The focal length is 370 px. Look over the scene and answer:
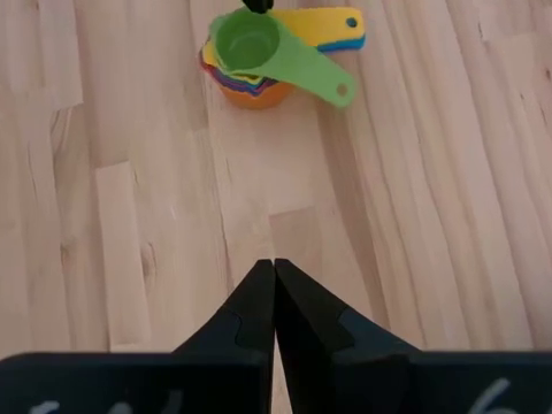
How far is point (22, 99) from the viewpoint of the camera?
409 mm

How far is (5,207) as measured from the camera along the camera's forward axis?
395 mm

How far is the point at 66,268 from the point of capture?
382 millimetres

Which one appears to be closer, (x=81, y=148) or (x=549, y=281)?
(x=549, y=281)

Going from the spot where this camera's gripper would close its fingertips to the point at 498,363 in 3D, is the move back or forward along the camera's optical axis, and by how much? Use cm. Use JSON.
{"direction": "back", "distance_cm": 7.3}

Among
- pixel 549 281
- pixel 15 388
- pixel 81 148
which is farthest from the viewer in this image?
pixel 81 148

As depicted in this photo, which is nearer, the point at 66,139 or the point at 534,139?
the point at 534,139

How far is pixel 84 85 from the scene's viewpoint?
0.404m

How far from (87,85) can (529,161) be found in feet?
1.498

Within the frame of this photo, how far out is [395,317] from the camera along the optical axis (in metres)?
0.351

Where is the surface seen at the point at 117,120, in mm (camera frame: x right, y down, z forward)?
(-175, -96, 395)

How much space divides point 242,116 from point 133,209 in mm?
151

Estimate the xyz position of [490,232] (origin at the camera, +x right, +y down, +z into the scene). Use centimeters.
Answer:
(19.3, 2.3, 35.3)

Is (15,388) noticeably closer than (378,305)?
Yes

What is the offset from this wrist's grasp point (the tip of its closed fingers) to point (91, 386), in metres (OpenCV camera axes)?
(-0.017, -0.002, -0.077)

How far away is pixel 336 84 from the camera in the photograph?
12.44 inches

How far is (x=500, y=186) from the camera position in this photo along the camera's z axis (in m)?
0.357

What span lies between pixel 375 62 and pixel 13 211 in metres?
0.424

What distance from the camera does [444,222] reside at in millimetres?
357

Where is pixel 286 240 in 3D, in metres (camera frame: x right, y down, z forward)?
(0.010, 0.033, 0.366)

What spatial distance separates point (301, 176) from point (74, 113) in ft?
0.876

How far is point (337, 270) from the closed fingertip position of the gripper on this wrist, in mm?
260

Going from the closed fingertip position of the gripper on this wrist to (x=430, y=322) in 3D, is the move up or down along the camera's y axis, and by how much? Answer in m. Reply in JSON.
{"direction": "down", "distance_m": 0.086}

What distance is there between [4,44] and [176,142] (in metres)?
0.261

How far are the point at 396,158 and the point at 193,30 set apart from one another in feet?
0.834

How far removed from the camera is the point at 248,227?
371 millimetres

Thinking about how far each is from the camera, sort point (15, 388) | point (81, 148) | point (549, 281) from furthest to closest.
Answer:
point (81, 148), point (549, 281), point (15, 388)
